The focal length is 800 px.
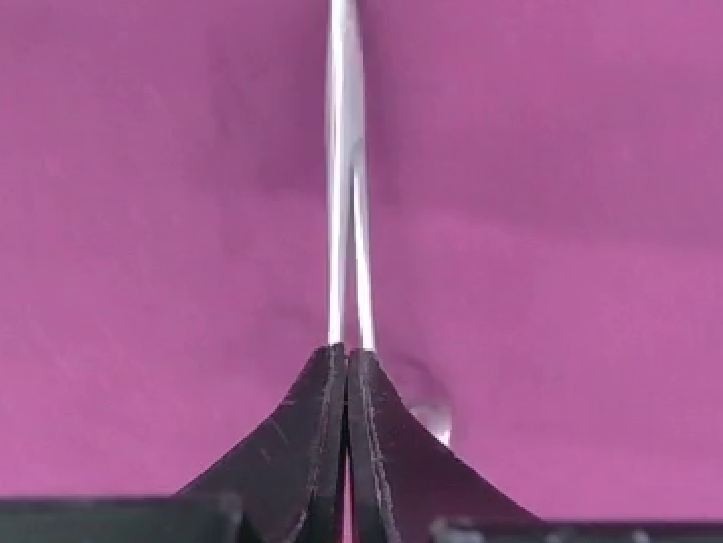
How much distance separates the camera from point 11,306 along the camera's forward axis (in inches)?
8.34

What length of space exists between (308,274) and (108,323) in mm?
58

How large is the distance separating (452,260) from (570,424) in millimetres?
62

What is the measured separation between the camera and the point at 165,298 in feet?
0.675

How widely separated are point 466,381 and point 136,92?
4.33 inches

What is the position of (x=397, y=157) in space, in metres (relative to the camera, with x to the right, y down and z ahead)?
(0.008, -0.025, 0.177)

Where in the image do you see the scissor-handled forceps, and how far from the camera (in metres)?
(339,138), 0.174 metres

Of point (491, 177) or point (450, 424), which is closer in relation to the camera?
point (491, 177)

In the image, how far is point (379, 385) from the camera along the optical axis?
0.120 m

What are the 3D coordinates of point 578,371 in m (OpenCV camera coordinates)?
(0.056, 0.026, 0.207)

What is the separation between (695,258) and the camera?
18.5cm

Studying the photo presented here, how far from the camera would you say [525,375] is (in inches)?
8.24

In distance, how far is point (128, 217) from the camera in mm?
193

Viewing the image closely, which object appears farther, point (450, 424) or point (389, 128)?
point (450, 424)

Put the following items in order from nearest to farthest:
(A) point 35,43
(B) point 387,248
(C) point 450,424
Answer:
(A) point 35,43
(B) point 387,248
(C) point 450,424

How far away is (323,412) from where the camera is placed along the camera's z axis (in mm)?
107

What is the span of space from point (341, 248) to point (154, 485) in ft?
0.365

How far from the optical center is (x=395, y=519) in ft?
0.233
